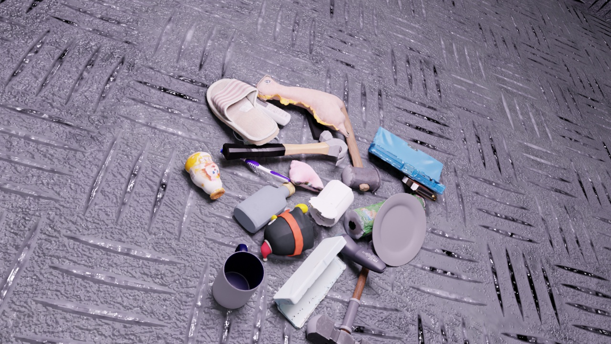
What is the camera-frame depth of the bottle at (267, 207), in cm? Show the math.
Opposite edges: (240, 224), (291, 183)
Physical size across the line of sight ~ 15.1 cm
Size in pixels = sqrt((291 - 240)**2 + (224 - 183)**2) = 65 px
Focal length ~ 440 px
Depth = focal length * physical size / size in pixels = 440 * 15.1 / 65 = 102.2 cm
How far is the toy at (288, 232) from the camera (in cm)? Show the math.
Opposite edges: (298, 203), (298, 255)
Physical size across the line of sight ~ 11.1 cm
Size in pixels = 255 - 203 = 52 px
Depth = focal length * physical size / size in pixels = 440 * 11.1 / 52 = 93.9 cm
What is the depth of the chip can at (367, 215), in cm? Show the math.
Opposite edges: (344, 228), (424, 201)
Physical size across the line of sight ~ 21.1 cm
Size in pixels = sqrt((424 - 344)**2 + (228 - 201)**2) = 84 px
Depth = focal length * physical size / size in pixels = 440 * 21.1 / 84 = 110.5 cm
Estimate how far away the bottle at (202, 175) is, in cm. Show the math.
Opposite edges: (191, 154), (220, 197)
Physical size across the line of sight ~ 11.4 cm
Size in pixels = sqrt((220 - 191)**2 + (197 - 154)**2) = 52 px
Depth = focal length * physical size / size in pixels = 440 * 11.4 / 52 = 96.5 cm
